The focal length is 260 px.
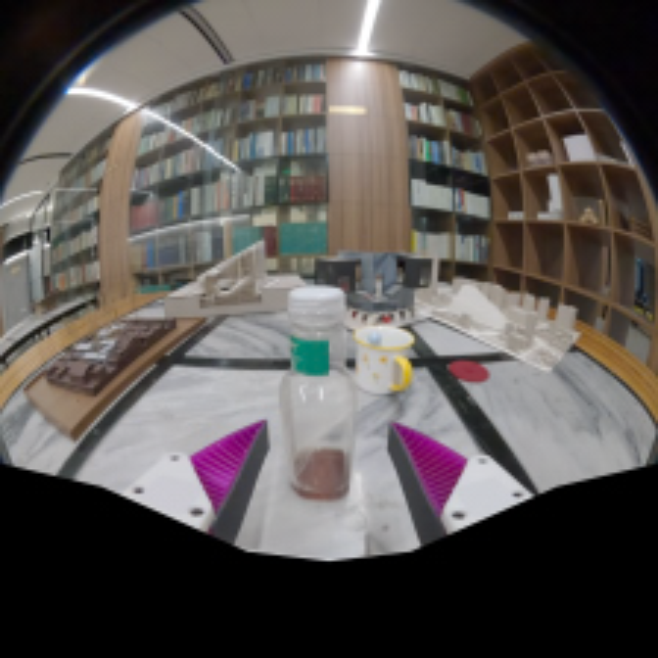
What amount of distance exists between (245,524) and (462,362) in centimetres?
50.0

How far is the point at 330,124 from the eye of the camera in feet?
5.991

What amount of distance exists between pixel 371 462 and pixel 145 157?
3.420m

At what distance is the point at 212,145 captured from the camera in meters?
1.867

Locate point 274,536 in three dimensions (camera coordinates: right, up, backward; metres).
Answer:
(-0.051, -0.193, -0.174)

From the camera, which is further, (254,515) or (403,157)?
(403,157)

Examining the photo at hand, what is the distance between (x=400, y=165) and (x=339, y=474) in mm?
2488

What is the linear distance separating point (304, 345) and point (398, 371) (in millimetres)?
253

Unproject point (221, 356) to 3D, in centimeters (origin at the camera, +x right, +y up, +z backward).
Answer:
(-24.4, -6.5, -54.5)

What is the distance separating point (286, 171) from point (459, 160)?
1748 millimetres

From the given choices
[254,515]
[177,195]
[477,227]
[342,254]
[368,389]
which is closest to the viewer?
[254,515]

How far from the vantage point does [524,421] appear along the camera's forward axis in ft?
0.969

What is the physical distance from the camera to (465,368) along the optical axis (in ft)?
1.560

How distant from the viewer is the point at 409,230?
7.108 ft

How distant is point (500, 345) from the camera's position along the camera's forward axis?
22.57 inches

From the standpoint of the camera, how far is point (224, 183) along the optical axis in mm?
2028

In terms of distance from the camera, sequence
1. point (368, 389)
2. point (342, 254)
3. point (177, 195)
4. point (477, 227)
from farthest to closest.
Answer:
point (477, 227) → point (177, 195) → point (342, 254) → point (368, 389)

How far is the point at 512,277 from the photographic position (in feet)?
7.321

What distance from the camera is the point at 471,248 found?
88.65 inches

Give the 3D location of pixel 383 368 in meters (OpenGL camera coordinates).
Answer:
(0.083, -0.063, -0.390)

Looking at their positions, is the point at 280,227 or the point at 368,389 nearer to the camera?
the point at 368,389

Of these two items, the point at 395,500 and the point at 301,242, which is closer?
the point at 395,500

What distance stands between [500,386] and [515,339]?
0.208 meters
